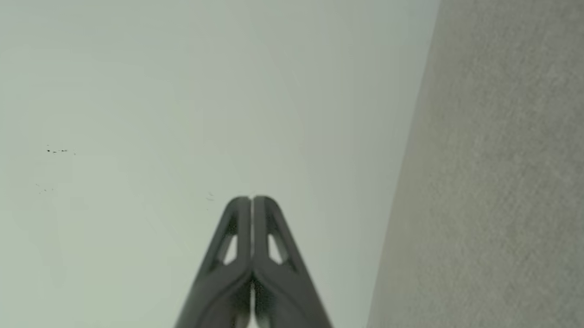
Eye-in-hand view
[INFO] pixel <176, 50>/pixel <113, 323> farther from lens: Pixel <113, 323>
[INFO] pixel <184, 217> distance from viewpoint: 29 in
[INFO] range pixel <184, 217> to pixel <113, 323>: 12 in
